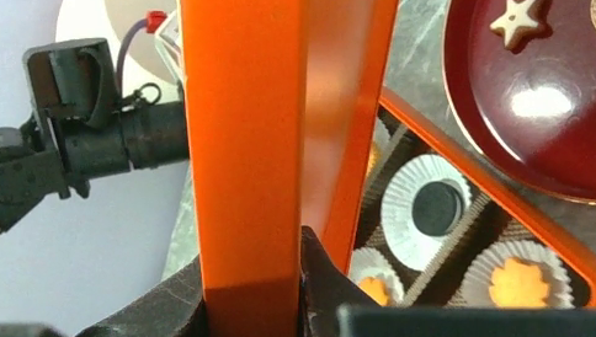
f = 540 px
Q: Looking at this photo, what's the depth of the spot at pixel 585,203? Answer in mm. Leave out the unit.
A: 340
Q: Which is closer: the spot at pixel 158,250, the spot at pixel 62,170?
A: spot at pixel 62,170
Q: Estimate depth: the dark red plate located at 547,119. Answer in mm. Leave out the unit.
A: 400
